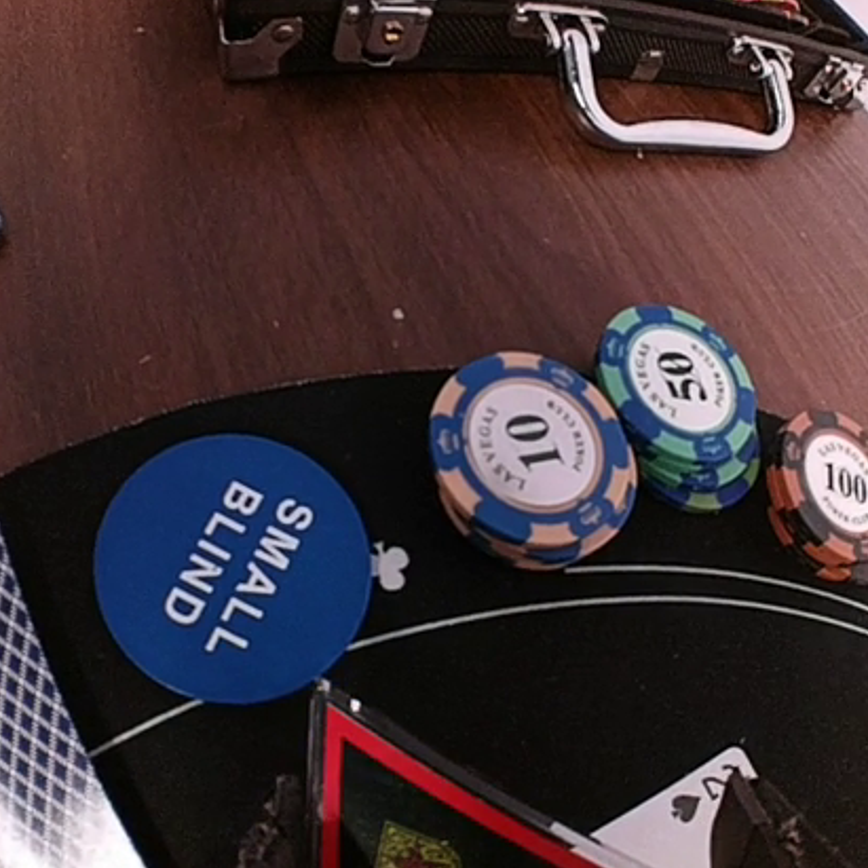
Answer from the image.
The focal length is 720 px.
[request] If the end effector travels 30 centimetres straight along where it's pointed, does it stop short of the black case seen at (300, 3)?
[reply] nope
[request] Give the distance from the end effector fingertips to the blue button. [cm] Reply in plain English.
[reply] The gap is 6.4 centimetres.
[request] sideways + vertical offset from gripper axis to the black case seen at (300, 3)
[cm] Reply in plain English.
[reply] You'd move 5.6 centimetres to the left and 12.8 centimetres up.
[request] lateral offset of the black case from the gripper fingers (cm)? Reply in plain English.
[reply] It's 5.6 centimetres to the left.
